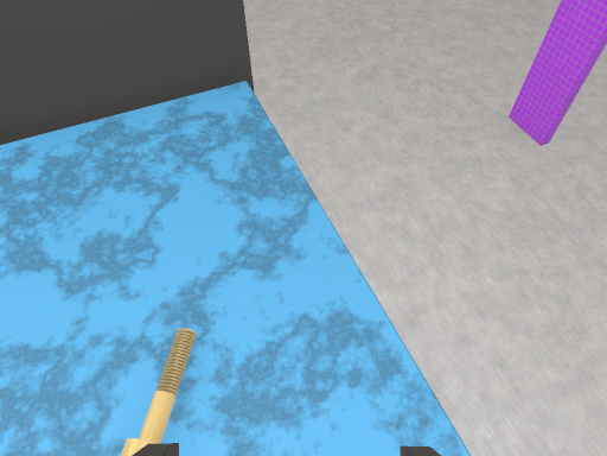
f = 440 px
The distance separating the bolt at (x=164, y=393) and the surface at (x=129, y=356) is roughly 74 mm.
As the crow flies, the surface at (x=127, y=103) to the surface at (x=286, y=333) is 449 mm.
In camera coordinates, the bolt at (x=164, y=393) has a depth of 399 mm.
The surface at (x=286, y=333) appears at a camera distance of 463 mm.
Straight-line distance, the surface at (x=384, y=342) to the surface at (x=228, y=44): 496 mm.
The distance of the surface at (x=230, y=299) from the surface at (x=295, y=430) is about 154 mm.
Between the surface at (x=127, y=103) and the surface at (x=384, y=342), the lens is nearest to the surface at (x=384, y=342).
